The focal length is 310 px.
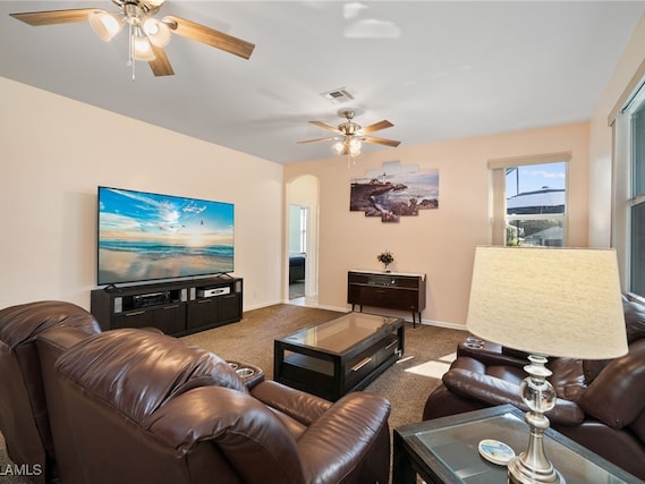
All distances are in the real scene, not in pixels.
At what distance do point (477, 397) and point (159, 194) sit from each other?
4.18 metres

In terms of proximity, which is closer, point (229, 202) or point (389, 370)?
point (389, 370)

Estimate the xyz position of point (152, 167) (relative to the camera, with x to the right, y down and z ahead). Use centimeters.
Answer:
(-229, -101, 418)

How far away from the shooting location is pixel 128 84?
308 centimetres

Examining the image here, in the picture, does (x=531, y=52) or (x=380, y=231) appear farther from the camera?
(x=380, y=231)

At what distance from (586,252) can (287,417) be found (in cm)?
133

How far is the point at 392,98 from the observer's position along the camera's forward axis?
10.7ft

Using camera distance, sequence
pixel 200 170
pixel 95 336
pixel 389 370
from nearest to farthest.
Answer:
pixel 95 336
pixel 389 370
pixel 200 170

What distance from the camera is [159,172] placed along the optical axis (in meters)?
4.26

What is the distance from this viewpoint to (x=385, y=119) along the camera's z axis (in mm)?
3834

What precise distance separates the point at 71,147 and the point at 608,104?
5.58m

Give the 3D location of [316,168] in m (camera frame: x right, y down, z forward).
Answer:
(-0.10, -1.40, 5.87)

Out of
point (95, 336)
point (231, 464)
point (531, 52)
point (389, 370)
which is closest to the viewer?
point (231, 464)

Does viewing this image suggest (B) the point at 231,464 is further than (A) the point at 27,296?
No

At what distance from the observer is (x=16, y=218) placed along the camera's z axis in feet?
10.2

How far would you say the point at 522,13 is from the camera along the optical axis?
2.06 m

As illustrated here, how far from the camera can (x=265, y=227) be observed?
5867mm

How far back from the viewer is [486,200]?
14.4 feet

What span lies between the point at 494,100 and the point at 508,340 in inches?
130

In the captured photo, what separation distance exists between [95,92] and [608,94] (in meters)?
5.14

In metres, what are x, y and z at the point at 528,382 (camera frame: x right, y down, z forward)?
(0.65, 0.44, 0.96)

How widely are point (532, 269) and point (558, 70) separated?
2.90m

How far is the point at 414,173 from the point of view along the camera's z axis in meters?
4.93
